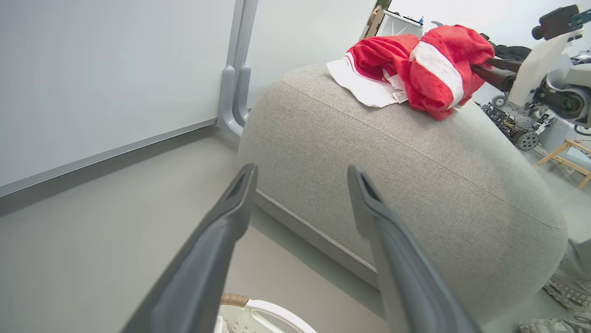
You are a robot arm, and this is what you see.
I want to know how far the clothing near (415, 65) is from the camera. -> About 14.1 in
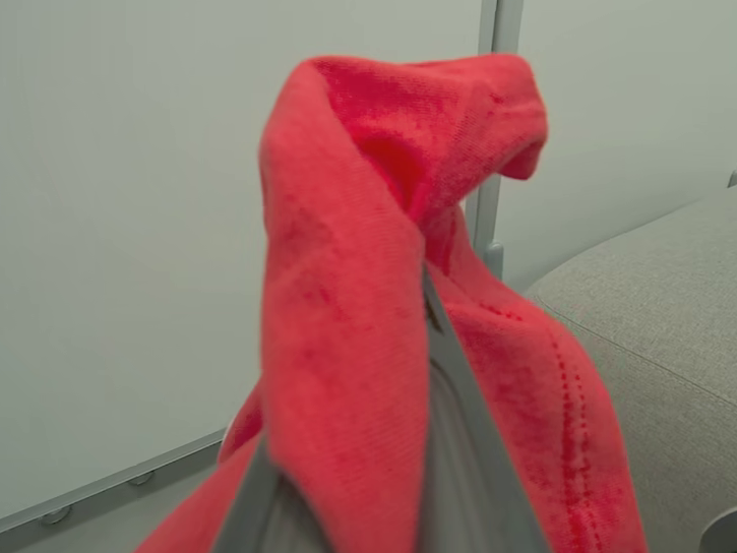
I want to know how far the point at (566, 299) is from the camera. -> About 21.6 in
